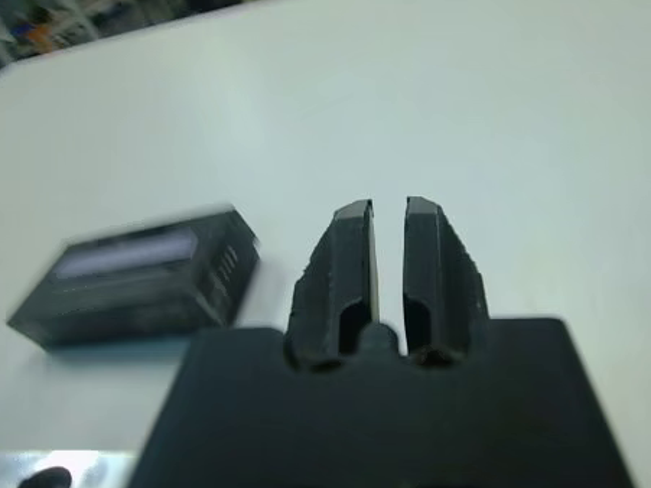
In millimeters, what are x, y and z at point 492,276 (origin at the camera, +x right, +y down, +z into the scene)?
(73, 14, 180)

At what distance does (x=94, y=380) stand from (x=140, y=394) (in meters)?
0.031

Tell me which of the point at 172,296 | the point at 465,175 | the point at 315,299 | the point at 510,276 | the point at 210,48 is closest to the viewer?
the point at 315,299

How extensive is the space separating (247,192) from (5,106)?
553 mm

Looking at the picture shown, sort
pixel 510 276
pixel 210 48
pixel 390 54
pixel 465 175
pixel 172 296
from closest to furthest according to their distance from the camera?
pixel 510 276 < pixel 172 296 < pixel 465 175 < pixel 390 54 < pixel 210 48

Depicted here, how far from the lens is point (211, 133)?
14.93 inches

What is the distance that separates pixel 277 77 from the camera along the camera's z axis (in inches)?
16.73

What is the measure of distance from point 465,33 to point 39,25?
4842 mm

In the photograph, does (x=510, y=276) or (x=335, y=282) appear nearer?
(x=335, y=282)

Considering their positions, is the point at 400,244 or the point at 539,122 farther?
the point at 539,122

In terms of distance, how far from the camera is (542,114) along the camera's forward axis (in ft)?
0.807

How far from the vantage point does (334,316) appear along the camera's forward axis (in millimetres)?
76

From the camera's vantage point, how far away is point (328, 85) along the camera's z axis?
375 mm

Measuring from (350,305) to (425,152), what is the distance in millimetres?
202

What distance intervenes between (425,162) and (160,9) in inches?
176.55

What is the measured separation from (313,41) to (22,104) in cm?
42.5

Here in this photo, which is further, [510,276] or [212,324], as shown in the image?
[212,324]

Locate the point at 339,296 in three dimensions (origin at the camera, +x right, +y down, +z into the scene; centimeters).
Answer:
(0.3, 1.0, 8.0)

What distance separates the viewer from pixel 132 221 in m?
0.316

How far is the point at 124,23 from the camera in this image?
3959mm

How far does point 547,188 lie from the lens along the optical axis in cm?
20.4

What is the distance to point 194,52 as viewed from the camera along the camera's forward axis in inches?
22.42

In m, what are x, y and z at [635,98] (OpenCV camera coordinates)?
(0.183, -0.086, 0.227)
